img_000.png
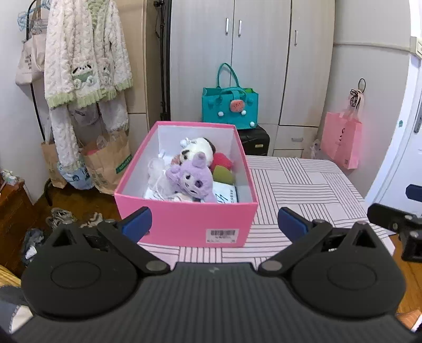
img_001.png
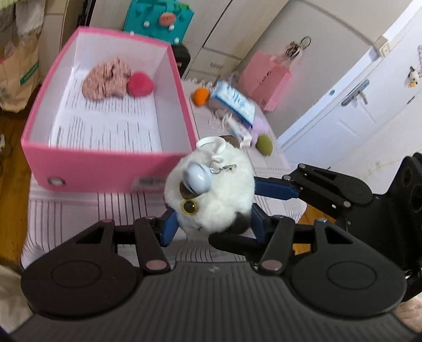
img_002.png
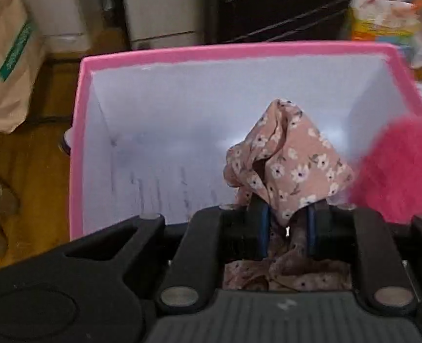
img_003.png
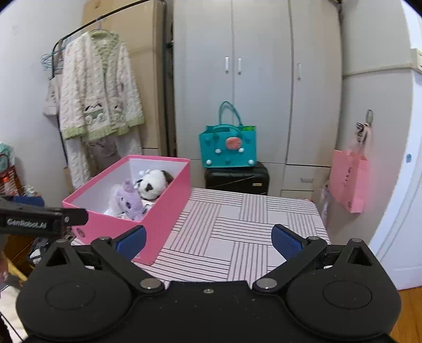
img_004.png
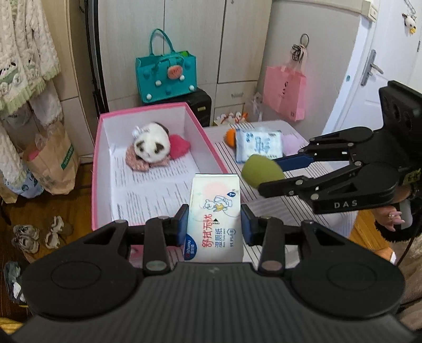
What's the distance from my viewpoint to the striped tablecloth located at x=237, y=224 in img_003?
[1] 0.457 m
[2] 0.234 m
1
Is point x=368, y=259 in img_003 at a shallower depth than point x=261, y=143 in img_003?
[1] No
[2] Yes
2
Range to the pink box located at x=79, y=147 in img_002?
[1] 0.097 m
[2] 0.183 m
2
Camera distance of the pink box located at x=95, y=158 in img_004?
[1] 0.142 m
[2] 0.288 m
2
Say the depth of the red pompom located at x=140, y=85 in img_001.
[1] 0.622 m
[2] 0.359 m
2
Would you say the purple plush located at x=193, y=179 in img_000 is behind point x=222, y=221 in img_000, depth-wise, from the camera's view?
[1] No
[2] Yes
2
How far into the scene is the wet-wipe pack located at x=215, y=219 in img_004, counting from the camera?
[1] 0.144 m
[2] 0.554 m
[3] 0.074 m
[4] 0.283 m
1
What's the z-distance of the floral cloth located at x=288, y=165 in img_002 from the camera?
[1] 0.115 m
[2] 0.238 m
1
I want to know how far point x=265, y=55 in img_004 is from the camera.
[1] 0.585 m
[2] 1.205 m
2
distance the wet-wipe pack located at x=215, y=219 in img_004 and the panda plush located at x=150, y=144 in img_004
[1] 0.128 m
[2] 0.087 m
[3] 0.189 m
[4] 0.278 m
4
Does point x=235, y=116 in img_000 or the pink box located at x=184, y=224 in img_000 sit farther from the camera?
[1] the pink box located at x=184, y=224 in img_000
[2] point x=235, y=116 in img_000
2
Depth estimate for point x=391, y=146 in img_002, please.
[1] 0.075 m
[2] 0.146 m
2
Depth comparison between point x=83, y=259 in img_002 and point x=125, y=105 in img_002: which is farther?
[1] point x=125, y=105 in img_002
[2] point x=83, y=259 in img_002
1
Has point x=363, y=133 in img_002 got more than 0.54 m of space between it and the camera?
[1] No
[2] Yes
1
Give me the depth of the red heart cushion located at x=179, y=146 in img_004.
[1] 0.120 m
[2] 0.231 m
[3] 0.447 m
3
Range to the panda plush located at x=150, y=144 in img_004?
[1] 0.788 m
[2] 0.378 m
2
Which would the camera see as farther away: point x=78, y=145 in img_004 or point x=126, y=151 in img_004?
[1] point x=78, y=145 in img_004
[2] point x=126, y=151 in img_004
1
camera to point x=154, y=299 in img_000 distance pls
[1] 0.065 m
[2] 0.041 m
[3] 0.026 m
2
